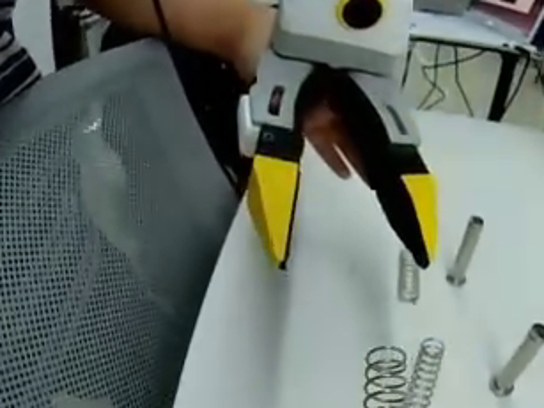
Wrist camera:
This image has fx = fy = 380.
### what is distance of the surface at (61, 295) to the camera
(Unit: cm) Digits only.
21.7

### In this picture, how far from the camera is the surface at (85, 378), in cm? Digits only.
20.9

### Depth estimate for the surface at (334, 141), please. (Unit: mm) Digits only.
244

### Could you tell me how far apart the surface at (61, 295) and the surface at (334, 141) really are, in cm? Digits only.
20.8

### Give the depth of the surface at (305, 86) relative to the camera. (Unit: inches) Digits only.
8.3

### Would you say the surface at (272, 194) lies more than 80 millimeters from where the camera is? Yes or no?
yes

